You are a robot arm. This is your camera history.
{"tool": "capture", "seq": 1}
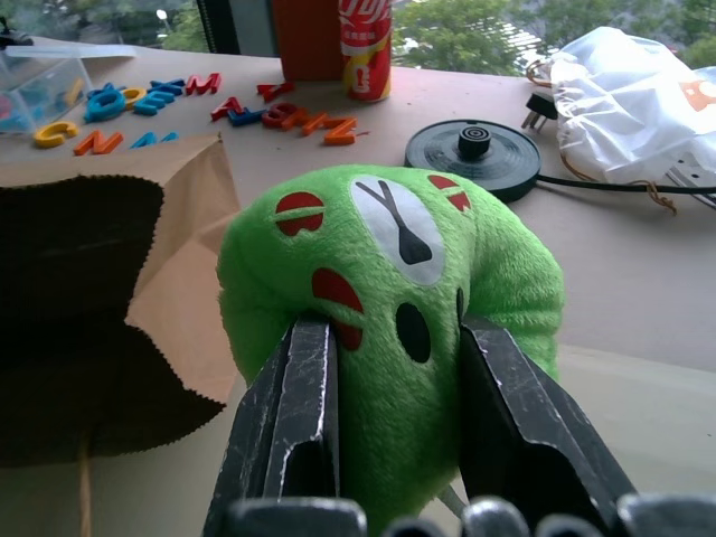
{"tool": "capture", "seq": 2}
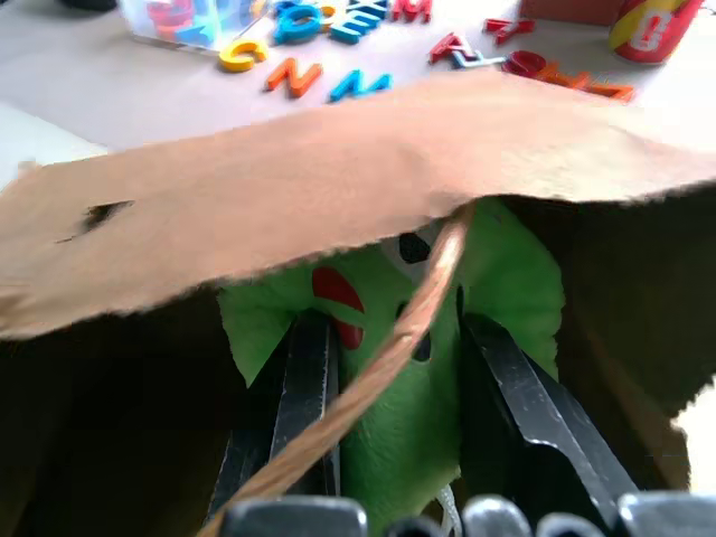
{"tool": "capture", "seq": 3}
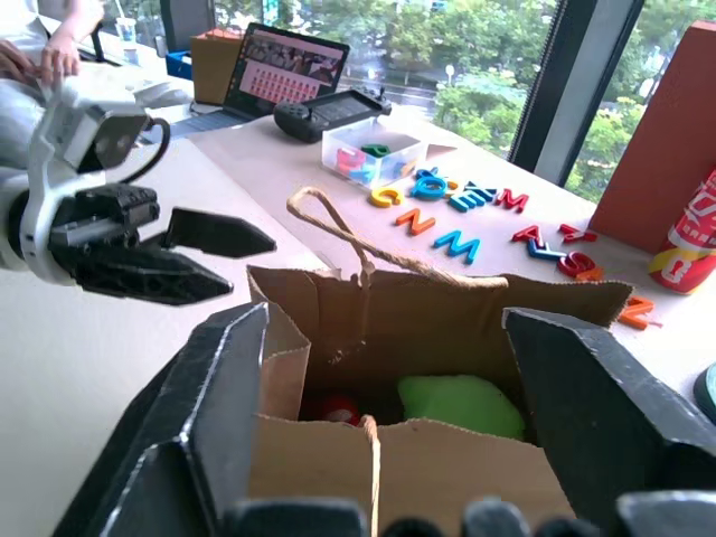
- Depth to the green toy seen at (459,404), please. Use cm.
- Roughly 28 cm.
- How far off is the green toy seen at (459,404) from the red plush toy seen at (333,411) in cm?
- Roughly 8 cm.
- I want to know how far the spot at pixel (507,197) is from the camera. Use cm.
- Roughly 64 cm.
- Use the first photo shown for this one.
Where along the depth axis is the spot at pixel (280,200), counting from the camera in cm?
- Roughly 10 cm.
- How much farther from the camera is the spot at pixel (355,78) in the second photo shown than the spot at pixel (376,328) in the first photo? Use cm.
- 29 cm.
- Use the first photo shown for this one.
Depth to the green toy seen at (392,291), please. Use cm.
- Roughly 8 cm.
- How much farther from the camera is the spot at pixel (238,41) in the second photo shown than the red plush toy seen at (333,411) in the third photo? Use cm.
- 10 cm.
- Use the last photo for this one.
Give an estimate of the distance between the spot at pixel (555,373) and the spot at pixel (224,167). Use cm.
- Roughly 60 cm.
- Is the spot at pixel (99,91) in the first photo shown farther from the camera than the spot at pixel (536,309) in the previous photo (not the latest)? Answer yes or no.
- Yes.
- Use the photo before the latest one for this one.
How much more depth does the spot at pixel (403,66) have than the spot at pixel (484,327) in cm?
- Roughly 30 cm.
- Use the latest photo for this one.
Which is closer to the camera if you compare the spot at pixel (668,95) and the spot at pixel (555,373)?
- The spot at pixel (555,373).
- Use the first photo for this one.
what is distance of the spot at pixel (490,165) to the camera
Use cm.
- Roughly 38 cm.
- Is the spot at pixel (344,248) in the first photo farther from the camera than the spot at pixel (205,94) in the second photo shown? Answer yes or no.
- No.
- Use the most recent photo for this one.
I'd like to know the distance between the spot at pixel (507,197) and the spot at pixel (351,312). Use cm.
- Roughly 45 cm.
